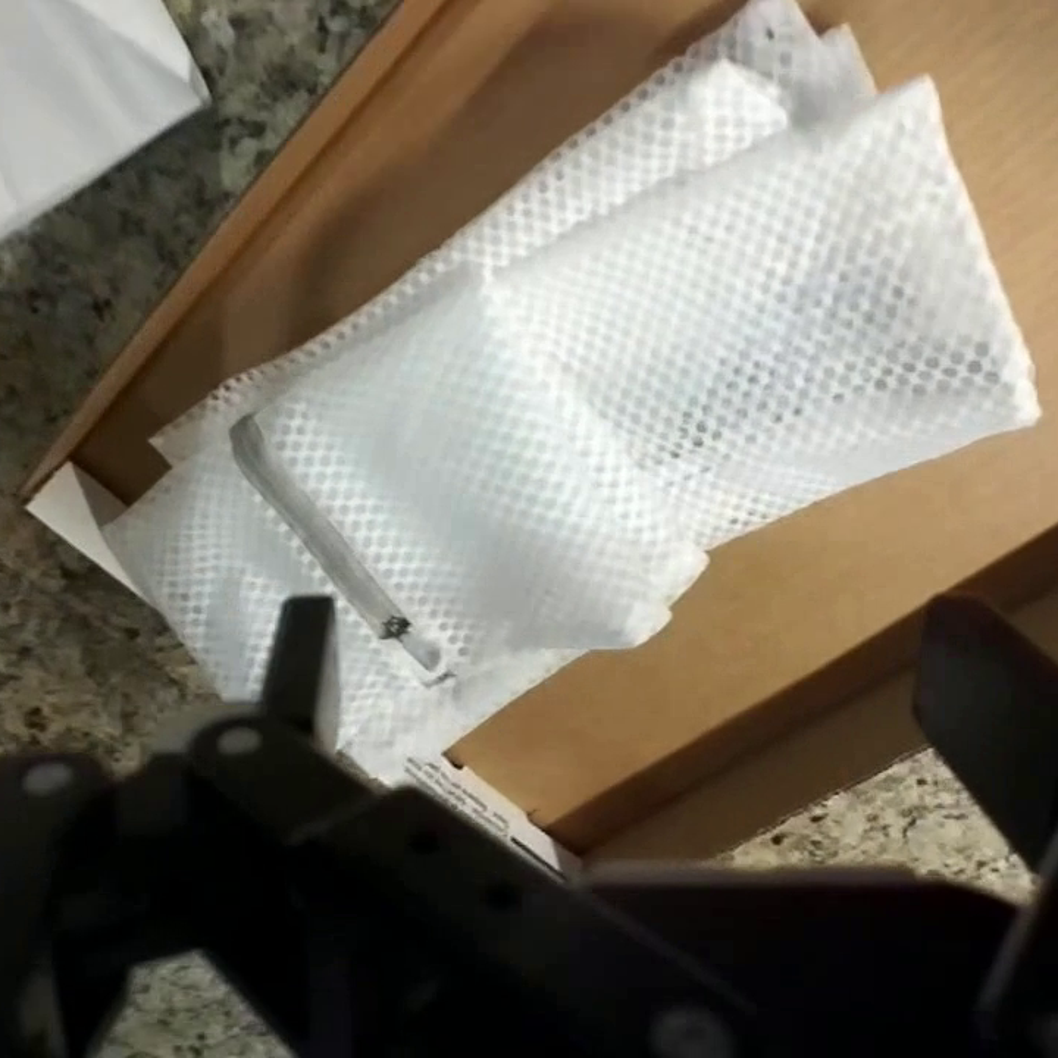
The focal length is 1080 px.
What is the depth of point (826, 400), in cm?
37.1
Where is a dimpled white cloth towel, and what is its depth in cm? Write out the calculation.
Pixel: (704, 335)
Edge pixels: (226, 694), (954, 167)
Apparent size = sqrt((954 - 226)^2 + (694 - 167)^2) = 899 px
True size ≈ 32.7 cm
Depth = focal length * true size / apparent size = 1080 * 32.7 / 899 = 39.3 cm
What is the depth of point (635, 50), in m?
0.344
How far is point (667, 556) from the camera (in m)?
0.409
